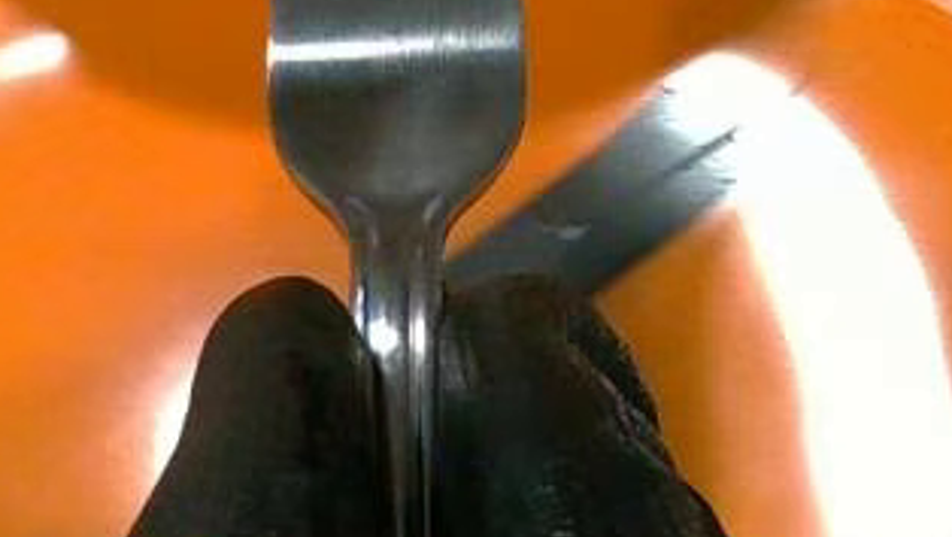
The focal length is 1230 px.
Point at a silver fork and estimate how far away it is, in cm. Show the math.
Pixel: (392, 68)
Edges: (270, 100), (521, 84)
Span in pixels = √((521 - 270)² + (100 - 84)²) = 252 px
Physical span ≈ 2.3 cm
Distance from the camera = focal length × physical span / span in pixels = 1230 × 2.3 / 252 = 11.2 cm
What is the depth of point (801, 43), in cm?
14.6
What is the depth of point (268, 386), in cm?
8.1
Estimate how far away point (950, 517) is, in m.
0.117
